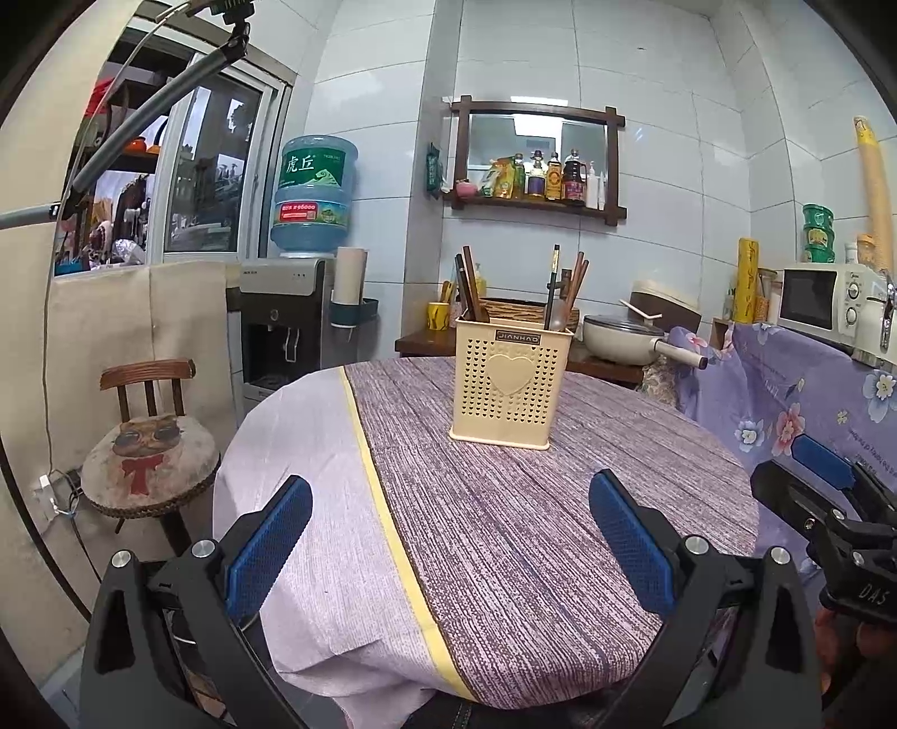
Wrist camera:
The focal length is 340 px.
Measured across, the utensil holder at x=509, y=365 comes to thirteen centimetres.
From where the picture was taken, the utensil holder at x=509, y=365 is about forty centimetres away.
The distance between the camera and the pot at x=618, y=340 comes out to ninety-three centimetres.
